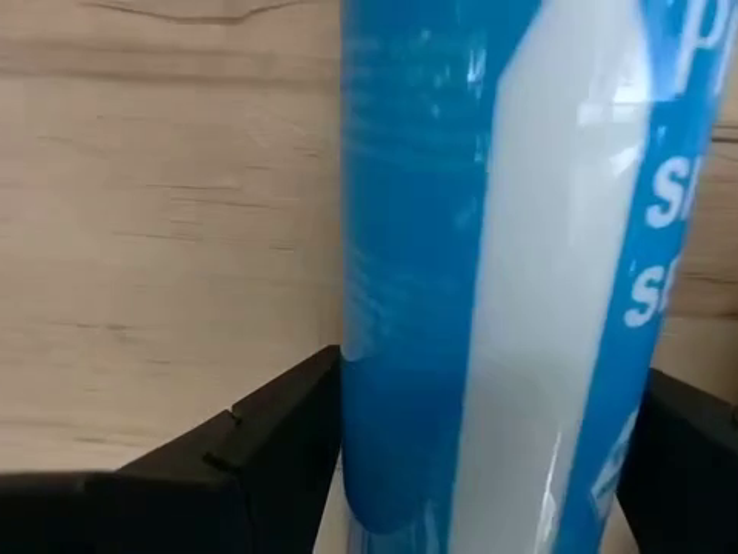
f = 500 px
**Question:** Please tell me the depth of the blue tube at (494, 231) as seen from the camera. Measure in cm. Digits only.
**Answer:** 6

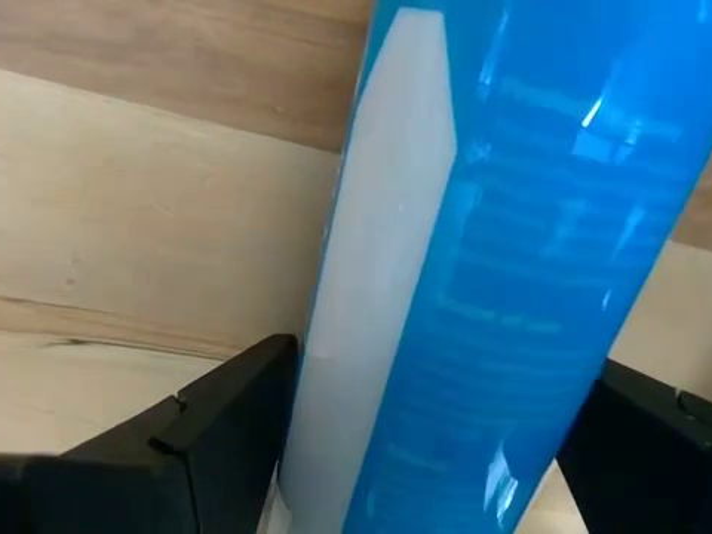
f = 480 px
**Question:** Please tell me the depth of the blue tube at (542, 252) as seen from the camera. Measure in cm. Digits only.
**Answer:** 6

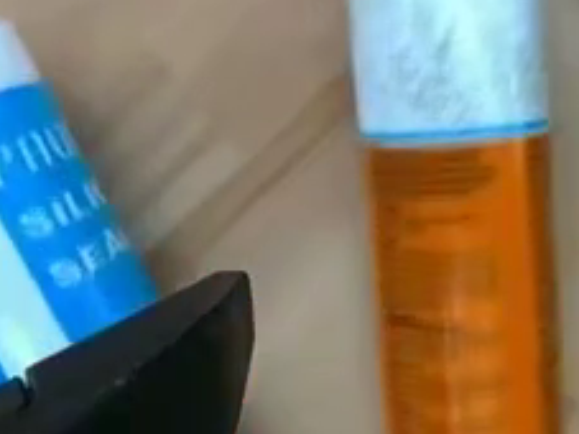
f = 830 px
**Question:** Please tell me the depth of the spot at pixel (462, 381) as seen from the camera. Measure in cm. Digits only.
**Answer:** 21

